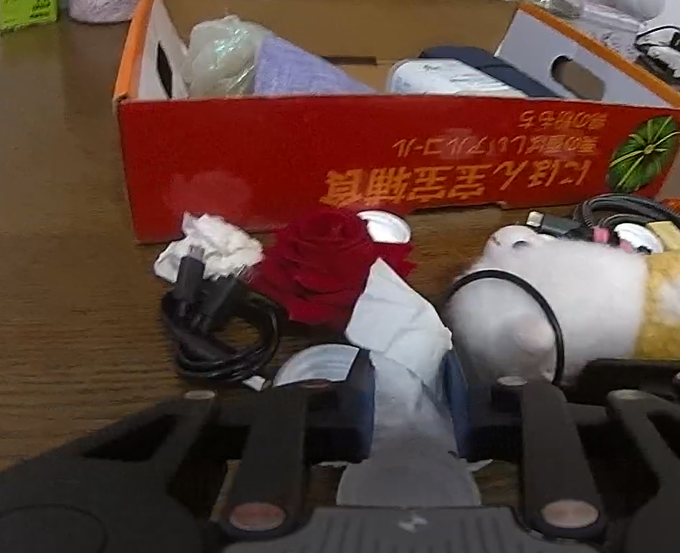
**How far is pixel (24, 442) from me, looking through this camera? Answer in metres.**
about 0.158 metres

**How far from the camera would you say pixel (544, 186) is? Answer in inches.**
about 11.0 inches

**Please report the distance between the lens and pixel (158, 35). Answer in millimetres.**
about 307 millimetres

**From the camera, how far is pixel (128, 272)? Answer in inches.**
about 8.9 inches

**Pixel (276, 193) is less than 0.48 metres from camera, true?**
yep

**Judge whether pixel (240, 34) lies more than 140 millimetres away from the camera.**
yep

